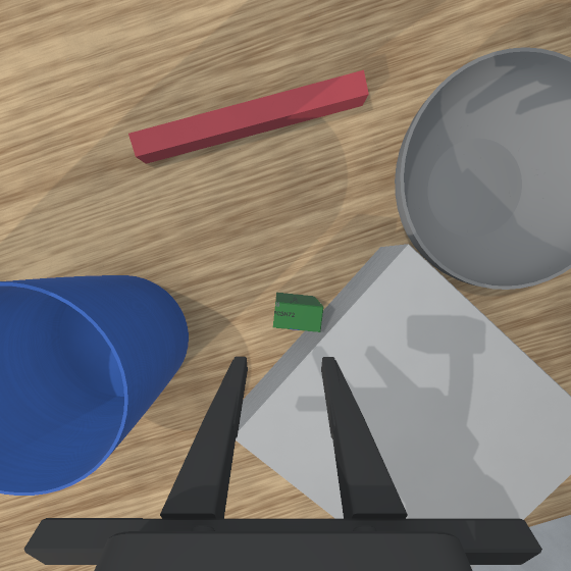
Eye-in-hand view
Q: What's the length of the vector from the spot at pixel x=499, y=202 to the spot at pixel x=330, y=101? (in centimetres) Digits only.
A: 17.2
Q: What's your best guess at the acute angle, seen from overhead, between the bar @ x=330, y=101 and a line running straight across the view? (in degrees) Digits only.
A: 15
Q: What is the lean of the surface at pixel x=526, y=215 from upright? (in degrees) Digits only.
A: 68
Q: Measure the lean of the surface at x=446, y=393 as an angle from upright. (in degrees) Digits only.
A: 90
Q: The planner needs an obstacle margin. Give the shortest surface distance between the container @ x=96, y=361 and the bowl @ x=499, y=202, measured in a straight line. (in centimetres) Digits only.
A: 19.8
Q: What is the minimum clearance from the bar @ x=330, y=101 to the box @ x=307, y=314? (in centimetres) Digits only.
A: 13.8
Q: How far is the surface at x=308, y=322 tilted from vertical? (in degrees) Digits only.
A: 90
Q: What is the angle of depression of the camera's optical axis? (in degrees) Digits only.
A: 84
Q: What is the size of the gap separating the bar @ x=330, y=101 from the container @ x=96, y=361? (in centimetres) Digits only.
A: 9.8
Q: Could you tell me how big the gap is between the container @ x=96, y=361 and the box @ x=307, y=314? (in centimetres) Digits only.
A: 7.9
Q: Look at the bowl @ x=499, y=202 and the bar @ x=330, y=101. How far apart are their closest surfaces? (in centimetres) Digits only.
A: 4.2
